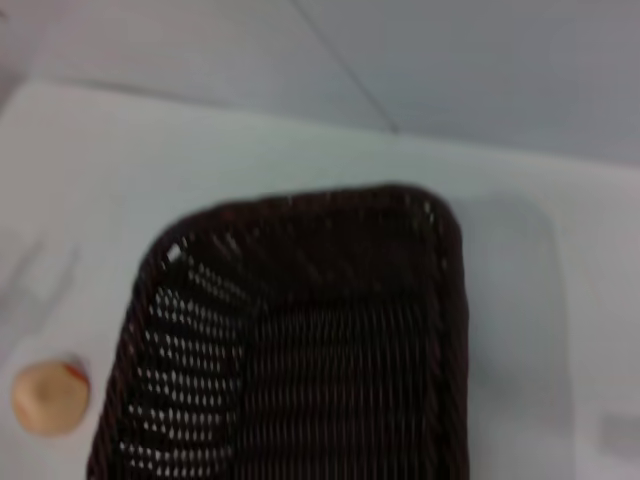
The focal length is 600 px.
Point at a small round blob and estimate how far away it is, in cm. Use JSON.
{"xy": [50, 396], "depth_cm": 46.4}
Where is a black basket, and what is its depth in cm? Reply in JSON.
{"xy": [321, 339], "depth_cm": 40.0}
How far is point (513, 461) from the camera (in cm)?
31.8
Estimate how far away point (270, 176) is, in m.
0.494
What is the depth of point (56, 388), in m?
0.470
